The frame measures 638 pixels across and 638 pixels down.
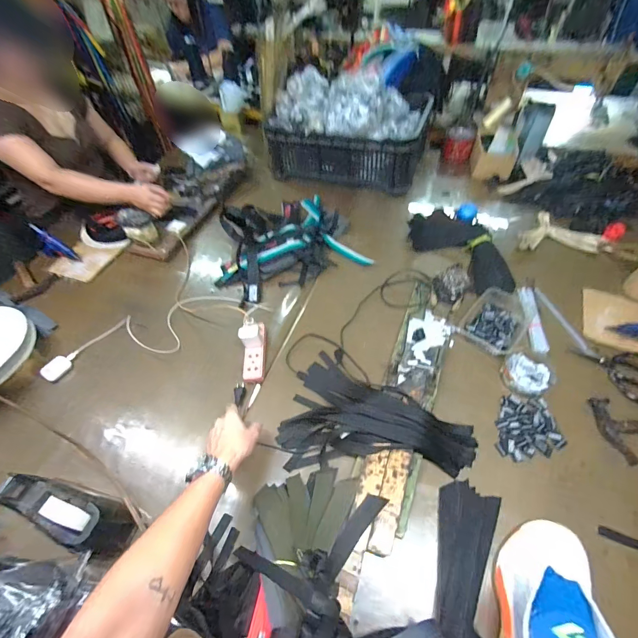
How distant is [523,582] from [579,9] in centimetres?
267.2

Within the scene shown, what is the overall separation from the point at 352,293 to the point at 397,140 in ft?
1.805

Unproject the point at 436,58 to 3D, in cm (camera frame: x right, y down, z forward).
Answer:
(46.3, -102.9, 130.0)

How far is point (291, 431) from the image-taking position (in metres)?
0.642

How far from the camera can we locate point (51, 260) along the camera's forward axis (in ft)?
3.207

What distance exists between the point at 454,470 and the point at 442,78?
148.1 centimetres

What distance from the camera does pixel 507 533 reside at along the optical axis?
21.04 inches

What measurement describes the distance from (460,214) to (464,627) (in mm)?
970

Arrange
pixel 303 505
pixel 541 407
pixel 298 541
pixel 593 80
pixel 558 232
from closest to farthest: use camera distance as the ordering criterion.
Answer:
pixel 298 541 → pixel 303 505 → pixel 541 407 → pixel 558 232 → pixel 593 80

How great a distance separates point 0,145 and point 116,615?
4.309 feet

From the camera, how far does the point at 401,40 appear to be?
4.085 feet

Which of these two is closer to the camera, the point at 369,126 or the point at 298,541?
the point at 298,541

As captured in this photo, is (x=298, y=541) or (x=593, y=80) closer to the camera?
(x=298, y=541)

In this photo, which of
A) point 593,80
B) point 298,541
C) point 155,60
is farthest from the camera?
point 155,60

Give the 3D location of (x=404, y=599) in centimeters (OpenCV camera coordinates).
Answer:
(13.0, 42.7, 50.2)

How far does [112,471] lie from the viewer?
653mm

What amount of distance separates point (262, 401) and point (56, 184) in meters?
0.989

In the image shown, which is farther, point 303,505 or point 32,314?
point 32,314

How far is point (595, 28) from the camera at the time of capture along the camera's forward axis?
70.19 inches

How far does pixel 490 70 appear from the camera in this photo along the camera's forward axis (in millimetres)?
1392

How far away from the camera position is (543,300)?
808 mm

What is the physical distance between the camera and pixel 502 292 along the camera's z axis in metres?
0.829

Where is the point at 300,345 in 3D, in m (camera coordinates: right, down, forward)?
(-0.043, 0.063, 0.768)
